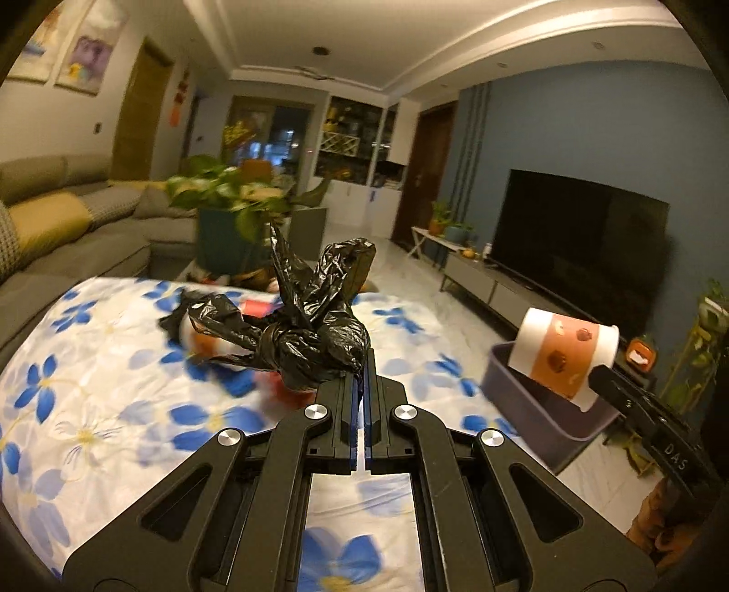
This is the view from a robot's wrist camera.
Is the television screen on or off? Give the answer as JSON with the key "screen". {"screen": "off"}
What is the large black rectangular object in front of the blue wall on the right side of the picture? A television
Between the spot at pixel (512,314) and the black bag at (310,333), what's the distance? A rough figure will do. 1.8 metres
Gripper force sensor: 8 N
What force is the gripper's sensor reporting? The gripper's sensor reports a force of 8 N.
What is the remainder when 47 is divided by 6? The remainder is 5
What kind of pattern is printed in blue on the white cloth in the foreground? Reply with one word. Floral
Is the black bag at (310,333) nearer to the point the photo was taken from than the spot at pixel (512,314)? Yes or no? yes
